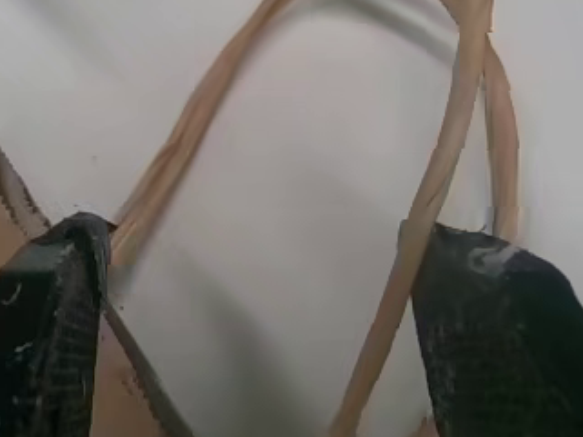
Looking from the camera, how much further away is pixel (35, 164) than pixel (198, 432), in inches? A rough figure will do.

1 inch

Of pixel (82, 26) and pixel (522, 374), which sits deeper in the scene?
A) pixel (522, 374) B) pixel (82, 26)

B) pixel (82, 26)

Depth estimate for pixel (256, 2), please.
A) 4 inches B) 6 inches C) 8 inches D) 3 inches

B) 6 inches

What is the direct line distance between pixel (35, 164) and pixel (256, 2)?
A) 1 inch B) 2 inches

B) 2 inches

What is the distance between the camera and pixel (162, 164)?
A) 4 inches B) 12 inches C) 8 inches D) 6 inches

D) 6 inches

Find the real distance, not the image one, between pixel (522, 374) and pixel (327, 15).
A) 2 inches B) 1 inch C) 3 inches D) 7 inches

C) 3 inches

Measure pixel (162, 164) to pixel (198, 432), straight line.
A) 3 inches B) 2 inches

B) 2 inches

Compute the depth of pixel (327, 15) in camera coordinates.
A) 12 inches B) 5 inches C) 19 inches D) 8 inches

B) 5 inches

